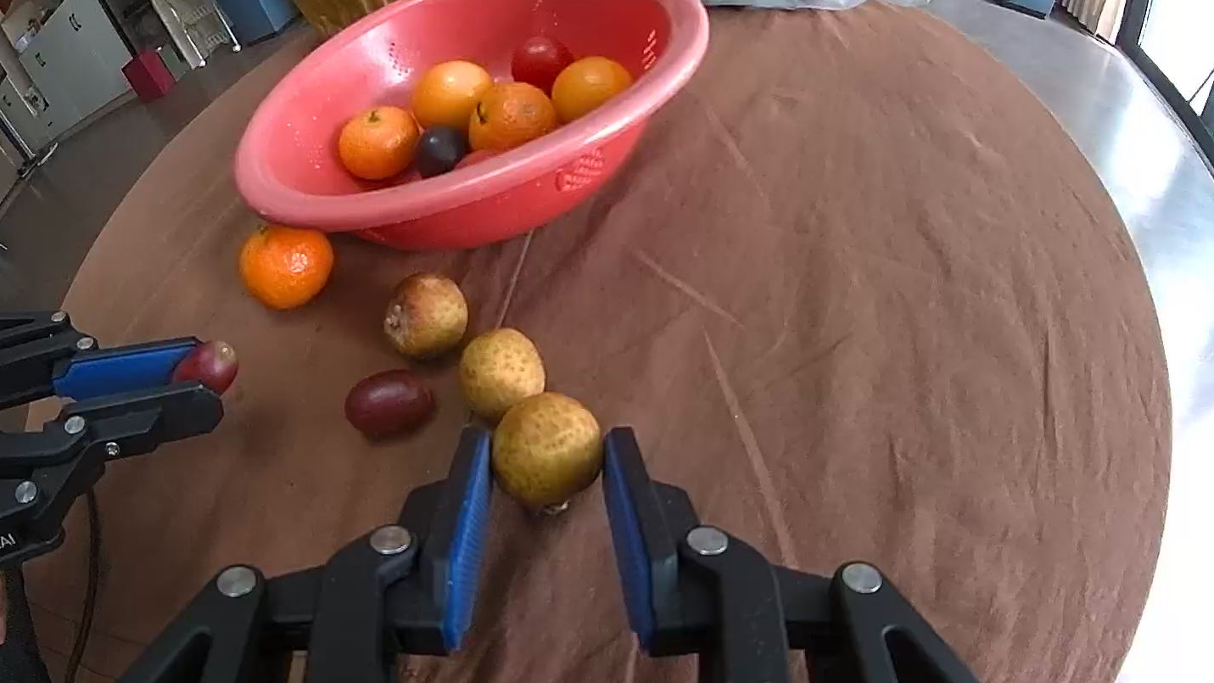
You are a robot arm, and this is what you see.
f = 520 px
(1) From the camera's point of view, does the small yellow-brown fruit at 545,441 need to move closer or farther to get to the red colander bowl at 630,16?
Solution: farther
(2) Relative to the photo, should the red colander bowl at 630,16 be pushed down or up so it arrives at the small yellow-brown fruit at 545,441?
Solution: down
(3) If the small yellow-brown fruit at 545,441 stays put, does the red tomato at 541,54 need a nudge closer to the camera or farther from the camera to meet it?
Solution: closer
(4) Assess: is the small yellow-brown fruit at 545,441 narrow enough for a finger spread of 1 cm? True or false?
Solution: false
